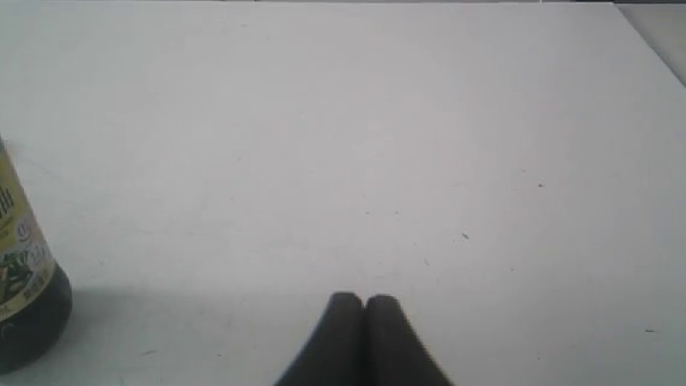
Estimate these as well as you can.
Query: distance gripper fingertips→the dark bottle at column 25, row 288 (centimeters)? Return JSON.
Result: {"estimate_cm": 22.1}
